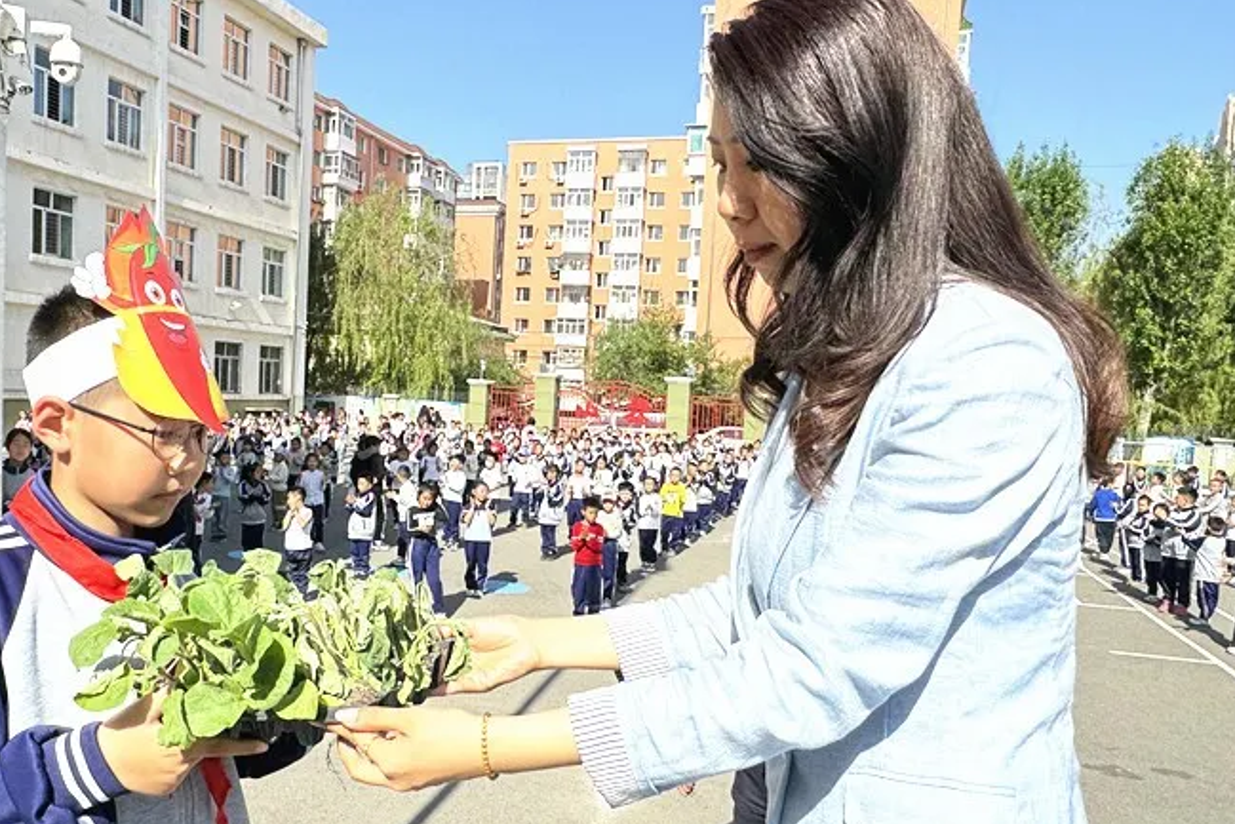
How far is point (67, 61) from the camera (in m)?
8.125
